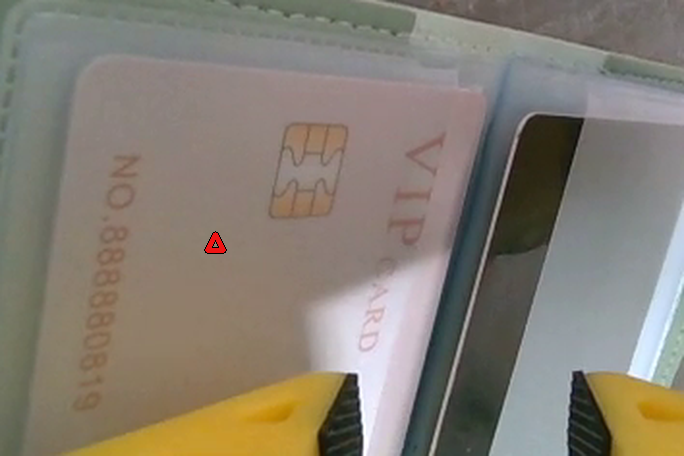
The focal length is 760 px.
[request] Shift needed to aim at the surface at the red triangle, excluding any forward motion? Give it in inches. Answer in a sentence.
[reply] Move 1.1 inches to the left and 1.0 inches up to align with the surface at the red triangle.
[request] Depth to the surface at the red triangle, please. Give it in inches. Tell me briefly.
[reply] Somewhere near 3.2 inches.
